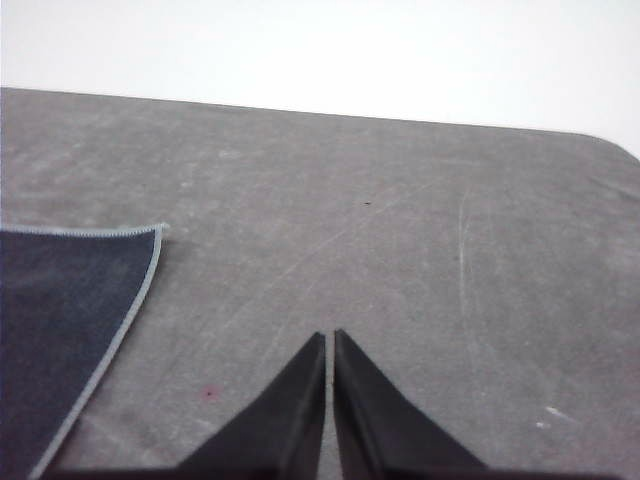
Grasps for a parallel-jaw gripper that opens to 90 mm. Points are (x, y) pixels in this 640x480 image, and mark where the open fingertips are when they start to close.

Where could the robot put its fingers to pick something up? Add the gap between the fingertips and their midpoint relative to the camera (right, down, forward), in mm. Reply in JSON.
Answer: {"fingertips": [[116, 248], [188, 244]], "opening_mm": 53, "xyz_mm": [-139, 6, 359]}

